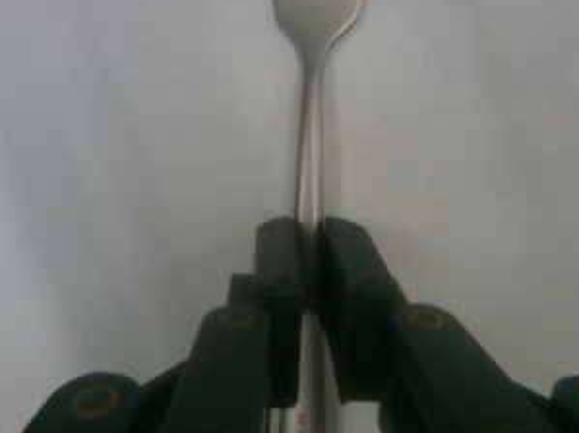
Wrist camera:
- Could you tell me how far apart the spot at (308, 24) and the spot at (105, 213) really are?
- 7.4 centimetres.
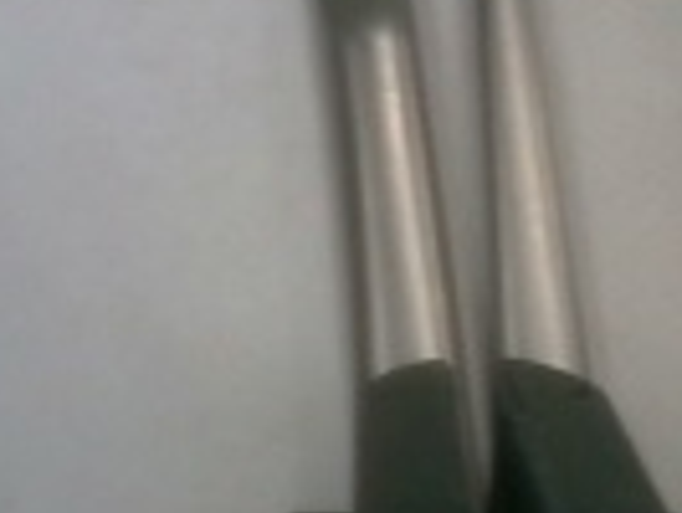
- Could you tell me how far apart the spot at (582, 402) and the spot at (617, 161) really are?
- 5.1 centimetres.
